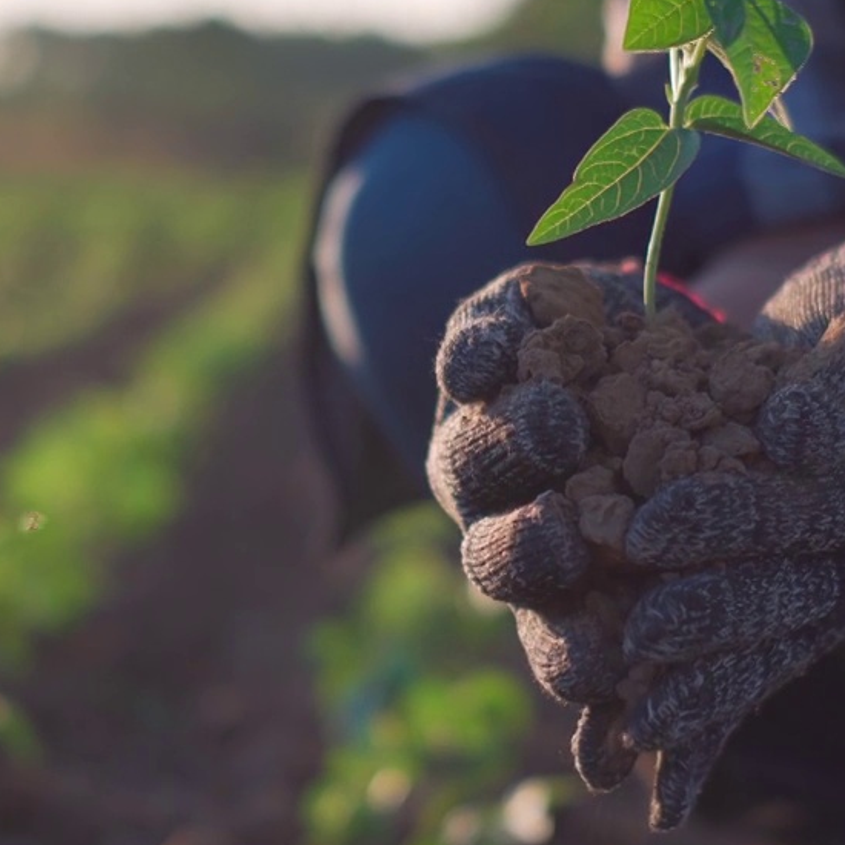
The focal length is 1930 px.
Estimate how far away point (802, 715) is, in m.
0.812
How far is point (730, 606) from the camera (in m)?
0.547
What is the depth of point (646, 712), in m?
0.561
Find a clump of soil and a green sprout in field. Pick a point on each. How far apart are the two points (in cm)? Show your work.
Clump of soil: at (644, 397), depth ≈ 57.1 cm
Green sprout in field: at (693, 34), depth ≈ 54.4 cm
Difference across the image ≈ 10.3 cm
Depth difference = 57.1 - 54.4 = 2.7 cm
Straight-line distance = √(difference across the image² + depth difference²) = √(10.3² + 2.7²) = 10.6 cm
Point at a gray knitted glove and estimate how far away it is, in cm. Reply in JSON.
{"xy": [804, 504], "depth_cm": 55.5}
